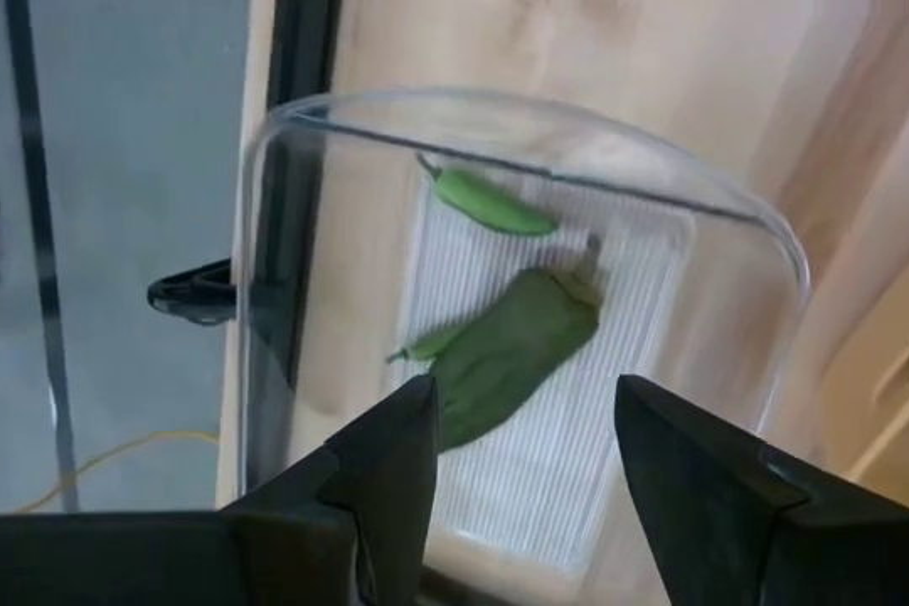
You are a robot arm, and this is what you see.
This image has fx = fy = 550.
> Tell me whether the jaws would still fall short of the cucumber basket at pixel column 522, row 255 once pushed 0.08 metres along their axis. Answer yes or no.
yes
